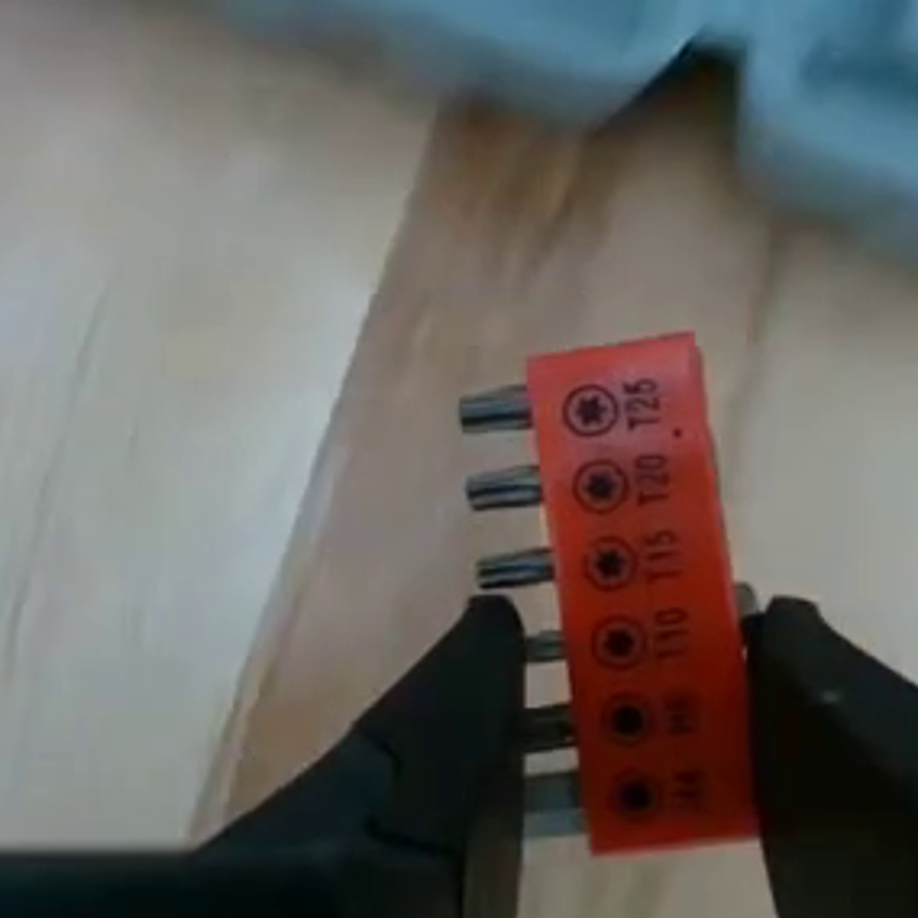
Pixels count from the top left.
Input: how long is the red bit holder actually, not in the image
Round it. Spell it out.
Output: two inches
